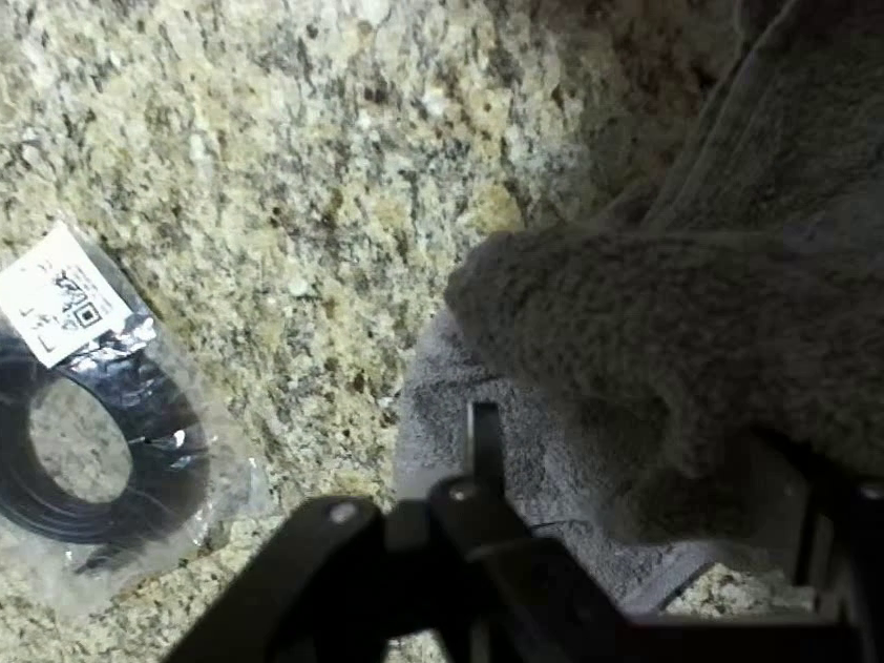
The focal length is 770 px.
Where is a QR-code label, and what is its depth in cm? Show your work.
Location: (58, 301)
Edge pixels: (24, 255), (89, 341)
Apparent size = sqrt((89 - 24)^2 + (341 - 255)^2) = 108 px
Actual size ≈ 5.1 cm
Distance = focal length * actual size / apparent size = 770 * 5.1 / 108 = 36.4 cm
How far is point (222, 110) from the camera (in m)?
0.344
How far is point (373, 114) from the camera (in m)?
0.329
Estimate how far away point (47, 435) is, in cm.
43.3
